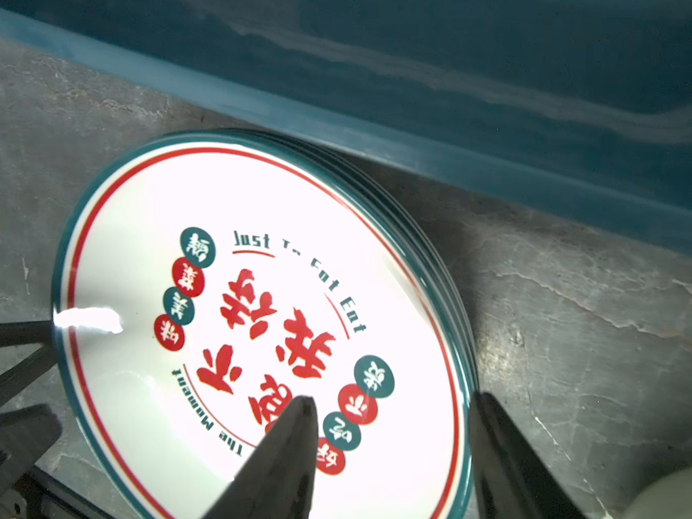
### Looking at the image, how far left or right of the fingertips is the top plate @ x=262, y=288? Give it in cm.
5.5 centimetres left.

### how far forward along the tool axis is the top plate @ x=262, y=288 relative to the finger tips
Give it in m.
0.062 metres.

